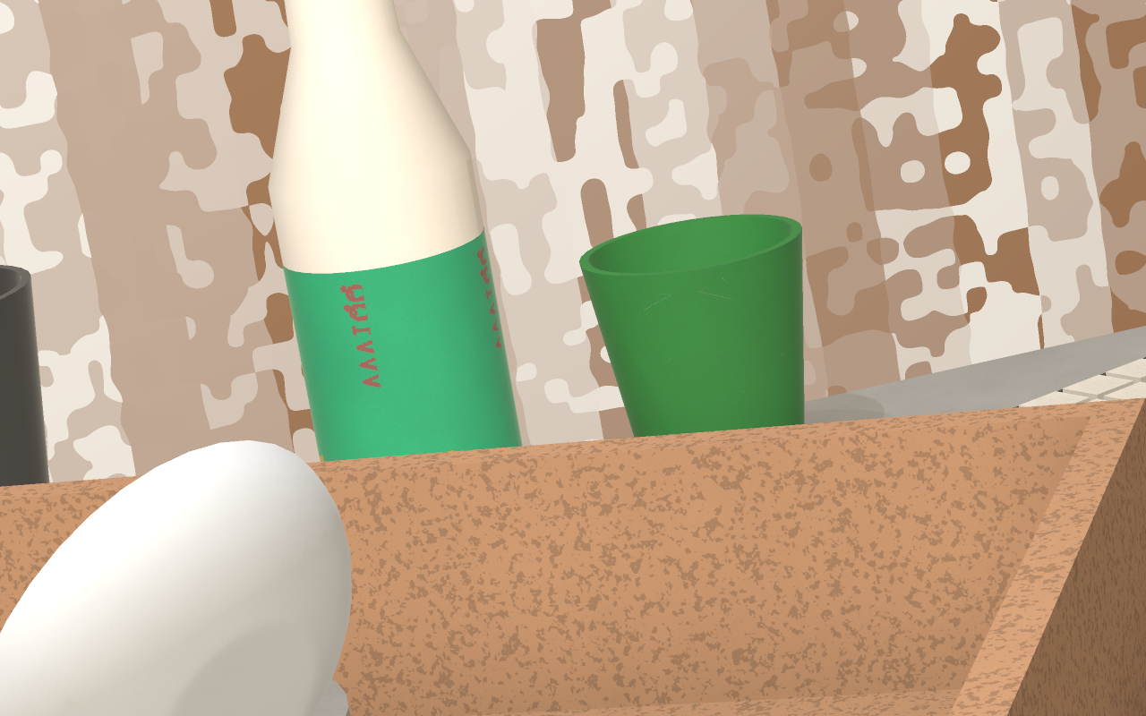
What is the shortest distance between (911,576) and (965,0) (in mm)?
626

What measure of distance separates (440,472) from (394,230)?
0.090 meters

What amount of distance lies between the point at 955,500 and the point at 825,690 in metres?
0.066

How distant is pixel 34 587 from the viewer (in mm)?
733

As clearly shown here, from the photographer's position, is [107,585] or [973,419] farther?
[973,419]

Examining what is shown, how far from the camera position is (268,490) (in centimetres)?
75.8

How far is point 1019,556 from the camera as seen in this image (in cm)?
92.6

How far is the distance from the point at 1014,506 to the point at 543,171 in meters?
0.599

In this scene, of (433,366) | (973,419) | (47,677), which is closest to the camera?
(47,677)

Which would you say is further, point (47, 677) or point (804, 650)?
point (804, 650)

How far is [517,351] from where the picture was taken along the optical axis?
151.0 cm

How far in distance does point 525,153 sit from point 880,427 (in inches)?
22.85

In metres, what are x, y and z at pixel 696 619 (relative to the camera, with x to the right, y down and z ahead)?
(0.033, 0.070, 0.956)

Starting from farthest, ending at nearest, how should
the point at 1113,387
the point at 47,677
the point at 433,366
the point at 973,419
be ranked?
1. the point at 1113,387
2. the point at 433,366
3. the point at 973,419
4. the point at 47,677

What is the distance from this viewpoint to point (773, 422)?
44.85 inches

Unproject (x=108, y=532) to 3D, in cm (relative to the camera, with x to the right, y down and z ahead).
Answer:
(-9.5, 3.6, 73.5)

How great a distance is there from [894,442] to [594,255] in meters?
0.251

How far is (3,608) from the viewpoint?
1015mm

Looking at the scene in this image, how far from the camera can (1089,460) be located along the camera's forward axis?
874 mm

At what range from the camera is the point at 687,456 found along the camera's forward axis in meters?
0.944

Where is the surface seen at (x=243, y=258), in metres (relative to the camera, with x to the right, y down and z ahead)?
(-0.136, -0.041, 1.476)

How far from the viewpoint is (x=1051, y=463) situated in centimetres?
91.6
